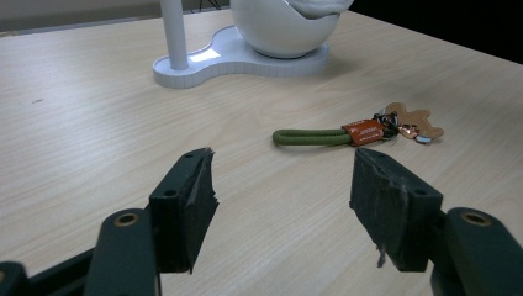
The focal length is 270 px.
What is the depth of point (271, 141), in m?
0.235
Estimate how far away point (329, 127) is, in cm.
25.7
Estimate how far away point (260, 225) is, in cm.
17.0
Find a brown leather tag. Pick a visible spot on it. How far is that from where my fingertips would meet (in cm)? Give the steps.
Where the fingertips would meet: pixel (285, 163), depth: about 11.2 cm
Brown leather tag: pixel (364, 130), depth: about 23.7 cm
Forward = object depth - fingertip depth = 23.7 - 11.2 = 12.5 cm
Right of the fingertips: about 8.2 cm
Down from the fingertips: about -2.2 cm
Distance = sqrt(forward^2 + right^2 + down^2) = sqrt(12.5^2 + 8.2^2 + (-2.2)^2) = 15.1 cm
